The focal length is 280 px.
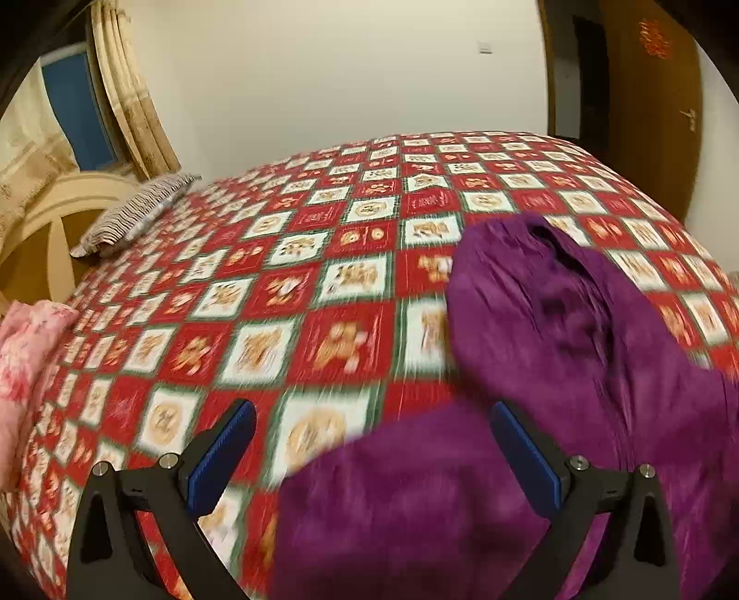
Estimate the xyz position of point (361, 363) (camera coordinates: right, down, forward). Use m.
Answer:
(-0.009, 0.040, 0.245)

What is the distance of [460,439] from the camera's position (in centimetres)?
16.1

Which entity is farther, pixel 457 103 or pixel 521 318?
pixel 457 103

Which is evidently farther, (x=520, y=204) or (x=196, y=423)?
(x=520, y=204)

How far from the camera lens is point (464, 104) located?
137.9 cm

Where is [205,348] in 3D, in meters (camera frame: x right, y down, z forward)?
(-0.205, 0.038, 0.304)

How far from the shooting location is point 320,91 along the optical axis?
1.331 metres

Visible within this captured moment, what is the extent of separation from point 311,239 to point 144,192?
1.048 m

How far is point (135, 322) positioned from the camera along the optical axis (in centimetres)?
37.2

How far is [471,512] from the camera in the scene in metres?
0.128

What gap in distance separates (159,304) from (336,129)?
64.89 inches

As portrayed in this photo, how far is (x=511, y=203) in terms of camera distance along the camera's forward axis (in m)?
0.405

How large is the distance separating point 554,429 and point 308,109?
6.413 feet

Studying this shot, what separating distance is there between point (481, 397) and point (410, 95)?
1872mm

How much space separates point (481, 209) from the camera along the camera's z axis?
1.315 ft

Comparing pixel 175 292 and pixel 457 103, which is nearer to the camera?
pixel 175 292

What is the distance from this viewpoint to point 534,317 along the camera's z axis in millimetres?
208
